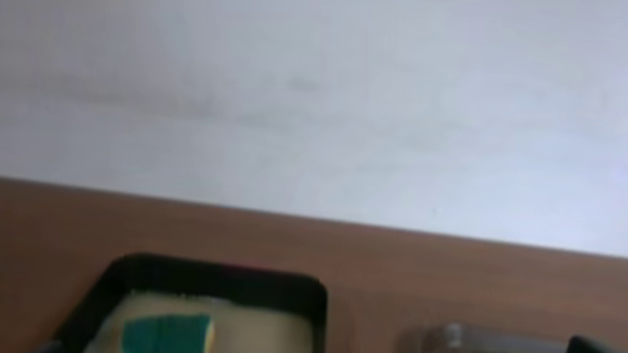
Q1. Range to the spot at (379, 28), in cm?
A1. The camera is 55.6cm from the spot at (379, 28).

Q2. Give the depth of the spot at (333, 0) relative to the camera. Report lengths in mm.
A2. About 547mm.

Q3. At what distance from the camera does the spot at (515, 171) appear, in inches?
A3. The spot at (515, 171) sits about 24.0in away.

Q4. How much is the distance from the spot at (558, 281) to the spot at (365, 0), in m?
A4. I get 0.389m.

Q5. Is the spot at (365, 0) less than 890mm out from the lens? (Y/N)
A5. Y

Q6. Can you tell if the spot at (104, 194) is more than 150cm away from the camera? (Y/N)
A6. N

